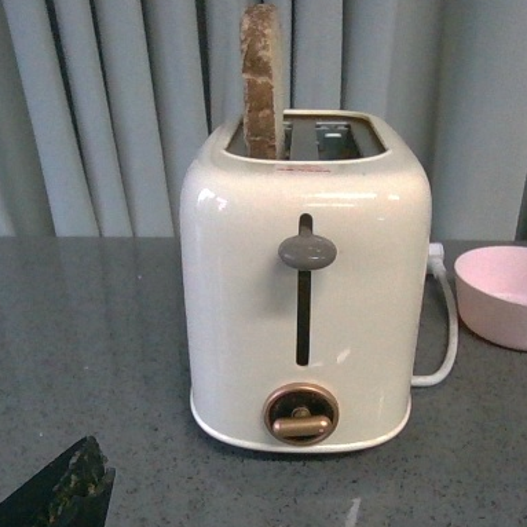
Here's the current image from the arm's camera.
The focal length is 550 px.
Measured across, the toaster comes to 11.9 centimeters.
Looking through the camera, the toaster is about 22.4 centimeters away.
